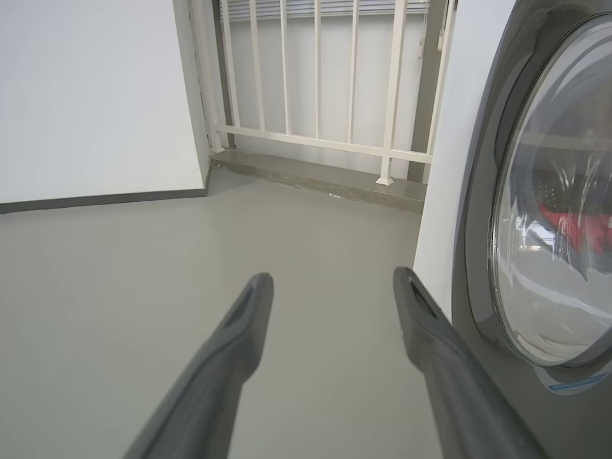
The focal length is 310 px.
<question>The white railing at [317, 134] and pixel [287, 366]: which is further from the camera? Tell me briefly.</question>
<answer>The white railing at [317, 134] sits farther back.</answer>
<question>Which one's further back, pixel [300, 67] or pixel [401, 254]? Tell me briefly.</question>
<answer>That would be pixel [300, 67].</answer>
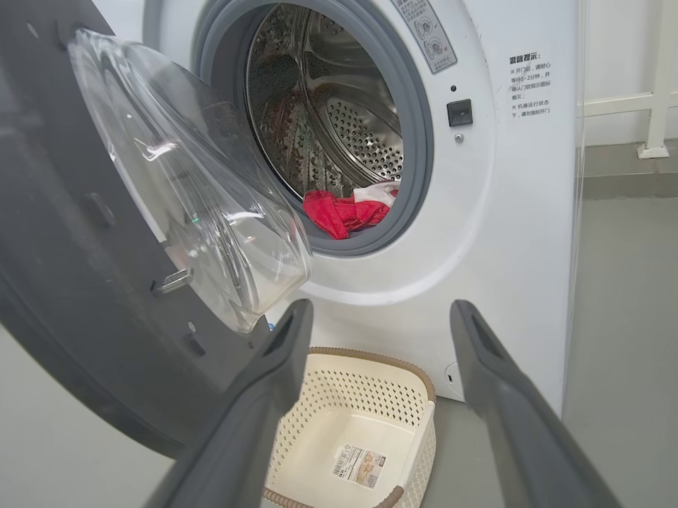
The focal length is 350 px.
<question>Pixel [661, 375] and the grey-blue gasket at [416, 140]: which is further from the camera? Tell me briefly.</question>
<answer>Pixel [661, 375] sits farther back.</answer>
<question>Which one's further back, pixel [608, 262] or the paper label at [358, 465]? Tell me briefly.</question>
<answer>That would be pixel [608, 262].</answer>
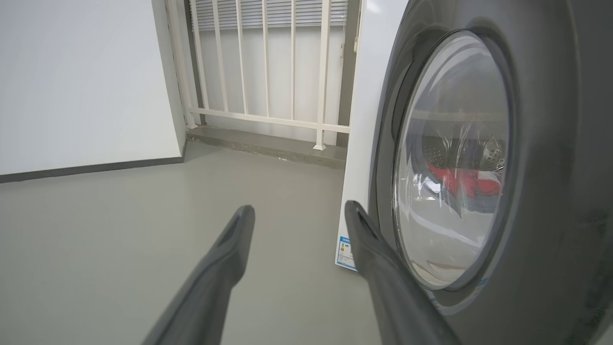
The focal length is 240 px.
<question>The white railing at [267, 72] and pixel [118, 255]: which is further from the camera? Tell me briefly.</question>
<answer>The white railing at [267, 72] sits farther back.</answer>
<question>Which one's further back, pixel [188, 212] or pixel [358, 75]? Tell me briefly.</question>
<answer>That would be pixel [188, 212].</answer>
